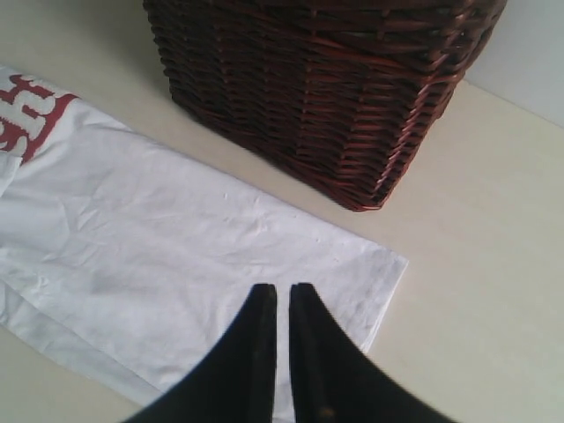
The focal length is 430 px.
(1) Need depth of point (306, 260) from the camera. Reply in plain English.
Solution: Around 42.3 cm.
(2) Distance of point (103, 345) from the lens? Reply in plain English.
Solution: It's about 38.4 cm away.
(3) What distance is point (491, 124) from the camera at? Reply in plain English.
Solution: About 50.7 cm from the camera.
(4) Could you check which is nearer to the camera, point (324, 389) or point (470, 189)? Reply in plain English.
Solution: The nearer one is point (324, 389).
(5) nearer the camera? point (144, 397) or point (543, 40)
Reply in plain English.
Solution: It looks like point (144, 397) is nearer.
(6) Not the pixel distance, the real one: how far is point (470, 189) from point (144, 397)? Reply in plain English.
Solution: Straight line: 37.6 cm.
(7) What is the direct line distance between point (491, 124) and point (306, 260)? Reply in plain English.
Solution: Roughly 27.7 cm in a straight line.
